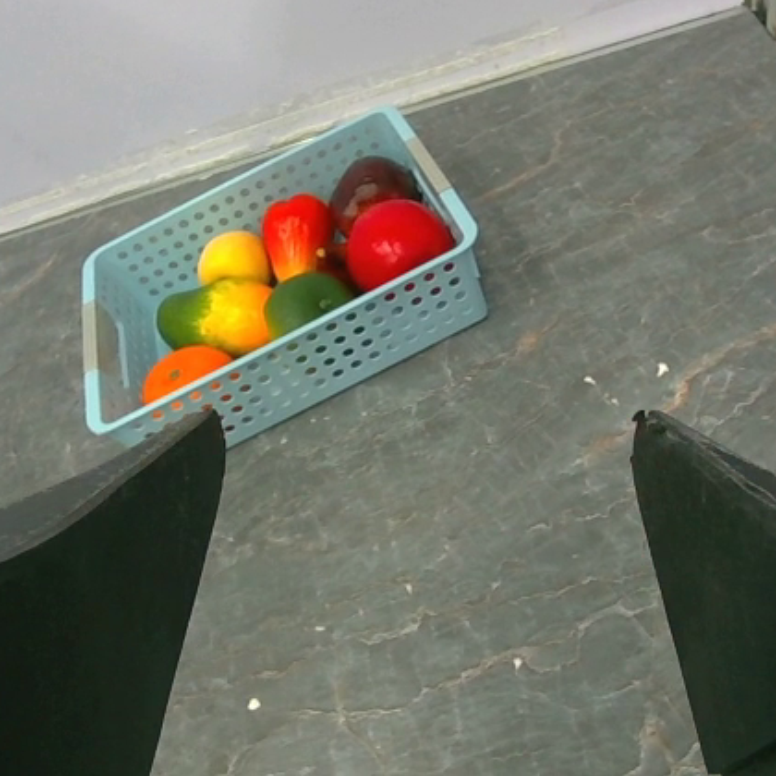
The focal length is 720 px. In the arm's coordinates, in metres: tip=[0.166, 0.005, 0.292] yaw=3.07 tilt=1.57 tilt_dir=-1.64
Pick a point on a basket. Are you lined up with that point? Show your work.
Basket: at (387, 326)
Going straight down, the gripper lands at: (609, 712)
Offset right in the image ≈ -0.111 m
Offset up in the image ≈ 0.245 m
Image right, in the arm's axes = (cos(yaw), sin(yaw)) = (cos(3.07), sin(3.07)) = (-0.997, 0.072)
Image up, in the arm's axes = (-sin(yaw), cos(yaw)) = (-0.072, -0.997)
Move = offset right × image right + offset up × image up = -0.111 × (-0.997, 0.072) + 0.245 × (-0.072, -0.997) = (0.093, -0.252) m
Target = tip + move = (0.166, 0.005) + (0.093, -0.252) = (0.259, -0.247) m
Distance to move = √(0.093² + (-0.252)²) = 0.269 m
Lined up (within 0.02 m)? 0.269 ≥ 0.02, so no
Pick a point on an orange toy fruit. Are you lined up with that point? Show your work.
Orange toy fruit: at (194, 363)
Going straight down, the gripper lands at: (609, 712)
Offset right in the image ≈ -0.256 m
Offset up in the image ≈ 0.237 m
Image right, in the arm's axes = (cos(yaw), sin(yaw)) = (cos(3.07), sin(3.07)) = (-0.997, 0.072)
Image up, in the arm's axes = (-sin(yaw), cos(yaw)) = (-0.072, -0.997)
Move = offset right × image right + offset up × image up = -0.256 × (-0.997, 0.072) + 0.237 × (-0.072, -0.997) = (0.238, -0.255) m
Target = tip + move = (0.166, 0.005) + (0.238, -0.255) = (0.404, -0.250) m
Distance to move = √(0.238² + (-0.255)²) = 0.349 m
Lined up (within 0.02 m)? 0.349 ≥ 0.02, so no
